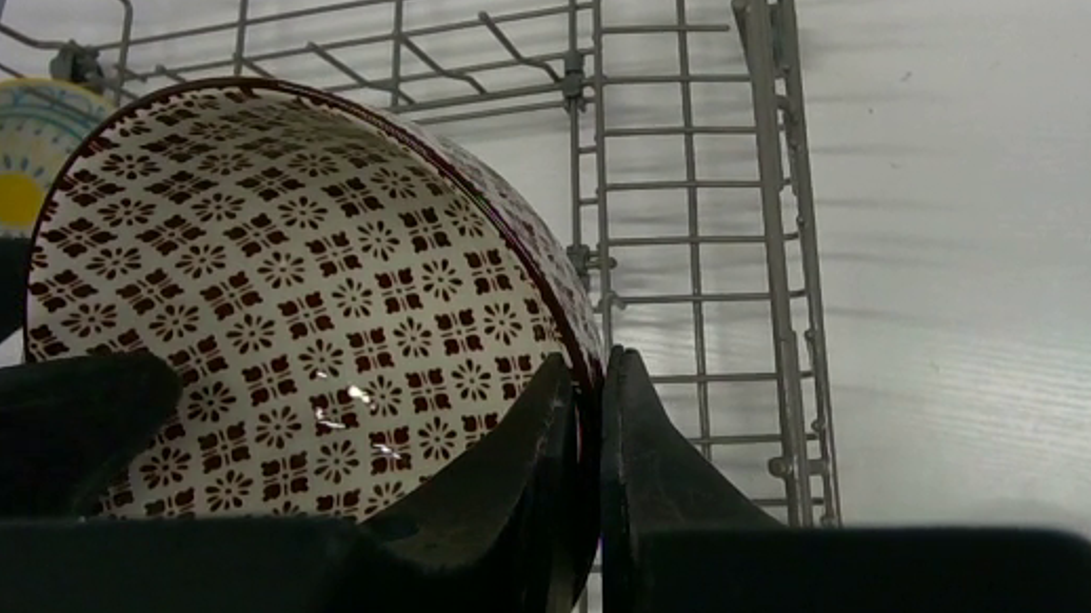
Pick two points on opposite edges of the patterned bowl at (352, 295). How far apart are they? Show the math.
Actual size ≈ 10.3 cm
Edge pixels: (30, 296), (586, 301)
Size in the image = √((586 − 30)² + (301 − 296)²) = 556 px
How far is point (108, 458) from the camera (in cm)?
14.6
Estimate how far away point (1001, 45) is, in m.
0.437
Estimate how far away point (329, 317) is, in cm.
17.8
